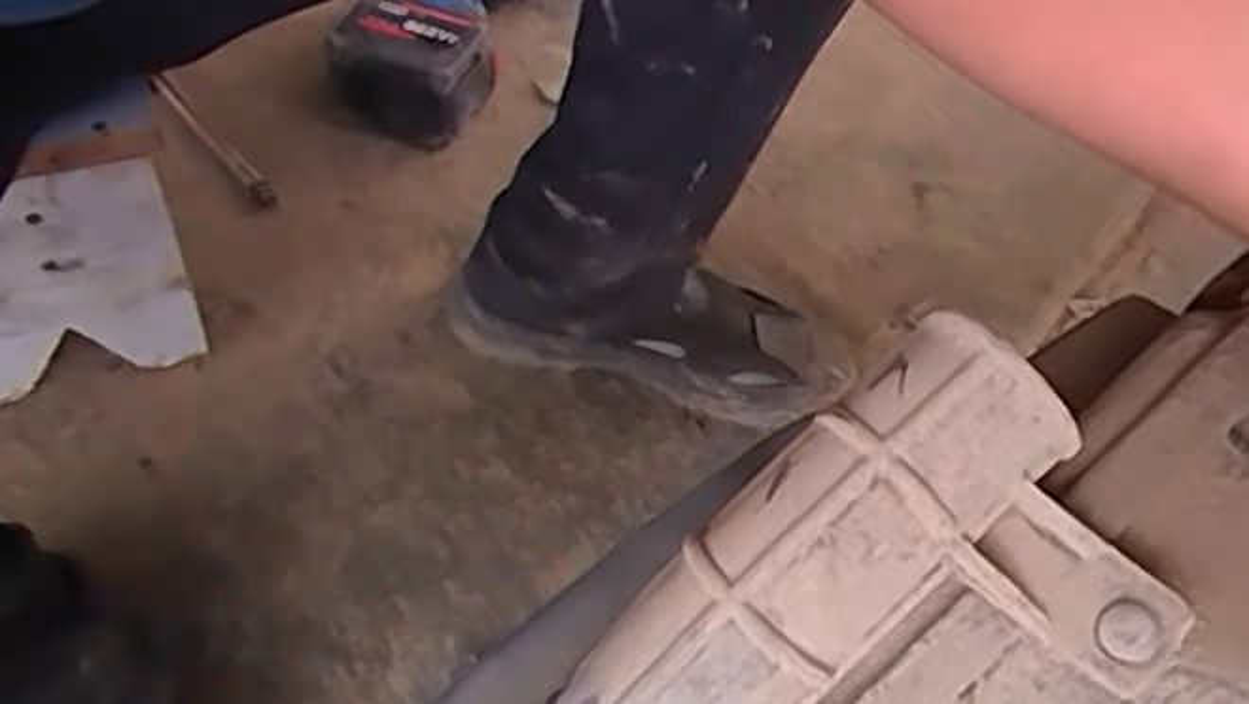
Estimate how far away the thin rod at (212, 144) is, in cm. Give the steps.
Opposite edges: (156, 74), (274, 206)
True span ≈ 13.7 cm
Span in the image = √((274 − 156)² + (206 − 74)²) = 177 px
Focal length ≈ 1100 px
Distance = focal length × true span ÷ span in the image = 1100 × 13.7 ÷ 177 = 85.1 cm
